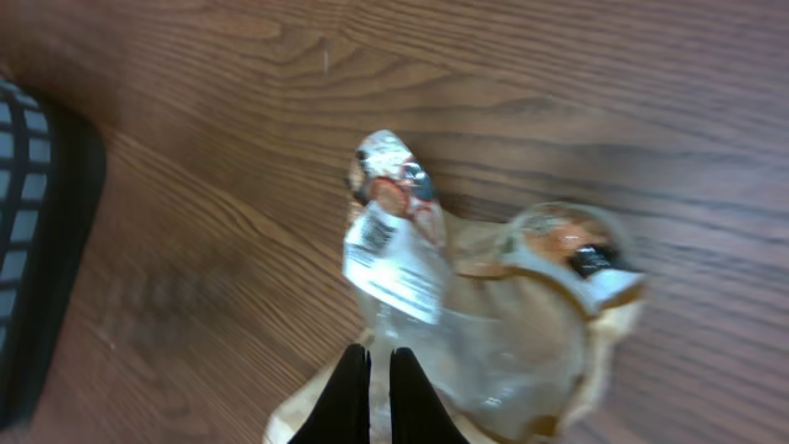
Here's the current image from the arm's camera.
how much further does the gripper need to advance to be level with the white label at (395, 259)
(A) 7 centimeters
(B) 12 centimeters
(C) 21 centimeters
(A) 7 centimeters
